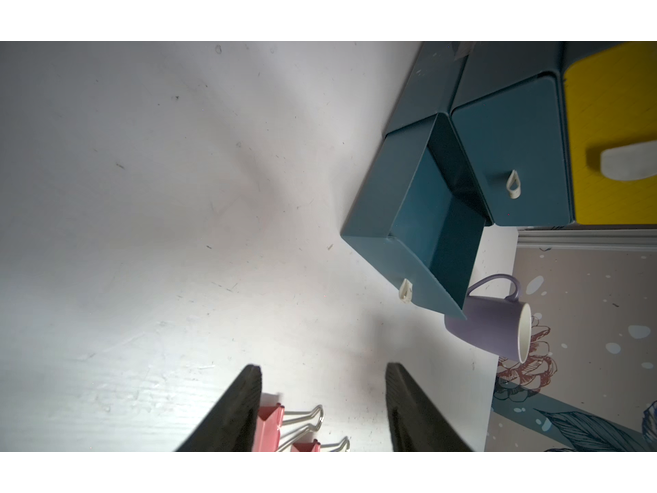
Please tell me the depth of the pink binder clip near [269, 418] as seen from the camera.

Maybe 183 millimetres.

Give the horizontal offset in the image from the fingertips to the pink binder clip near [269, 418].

Just about 43 millimetres left.

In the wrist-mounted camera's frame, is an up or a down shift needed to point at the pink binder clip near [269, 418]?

Go down.

